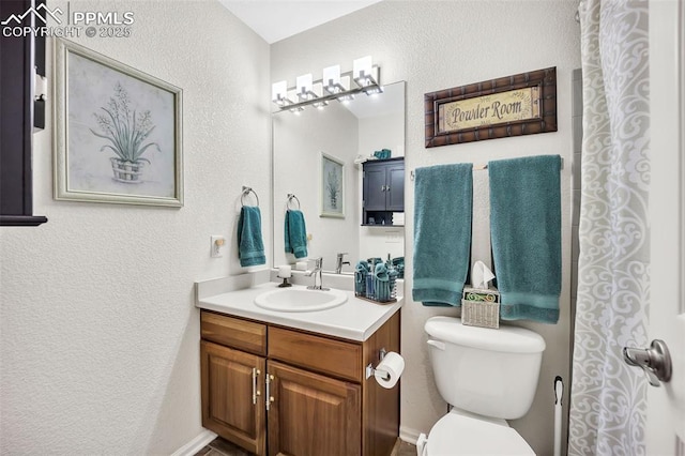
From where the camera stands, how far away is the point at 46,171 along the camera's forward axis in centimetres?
101

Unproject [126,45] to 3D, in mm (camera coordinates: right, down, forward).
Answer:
(-948, -802, 1229)

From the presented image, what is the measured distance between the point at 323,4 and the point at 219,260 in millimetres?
1632

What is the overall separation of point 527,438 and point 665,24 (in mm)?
1626

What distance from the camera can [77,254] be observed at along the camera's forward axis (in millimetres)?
1077

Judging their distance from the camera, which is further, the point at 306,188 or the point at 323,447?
the point at 306,188

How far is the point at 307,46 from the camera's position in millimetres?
1854

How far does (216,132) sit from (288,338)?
1.22 metres

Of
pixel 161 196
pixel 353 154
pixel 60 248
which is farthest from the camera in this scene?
pixel 353 154

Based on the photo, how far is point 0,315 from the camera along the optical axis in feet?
2.98

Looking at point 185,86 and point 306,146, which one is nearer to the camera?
point 185,86

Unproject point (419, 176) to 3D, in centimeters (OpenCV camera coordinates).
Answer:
(39, -26, 143)

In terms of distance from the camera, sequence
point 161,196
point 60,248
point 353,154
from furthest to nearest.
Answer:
point 353,154
point 161,196
point 60,248

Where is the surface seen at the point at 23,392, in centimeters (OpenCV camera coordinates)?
(-109, 56, 95)

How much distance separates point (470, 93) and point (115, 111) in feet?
5.39

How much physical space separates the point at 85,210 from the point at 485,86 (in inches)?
73.0

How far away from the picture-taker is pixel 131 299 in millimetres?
1235

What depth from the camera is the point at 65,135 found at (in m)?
1.04

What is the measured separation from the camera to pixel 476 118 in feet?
4.63

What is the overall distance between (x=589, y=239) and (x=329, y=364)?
107cm

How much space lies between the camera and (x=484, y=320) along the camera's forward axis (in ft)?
4.17

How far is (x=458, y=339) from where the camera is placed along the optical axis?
4.01ft
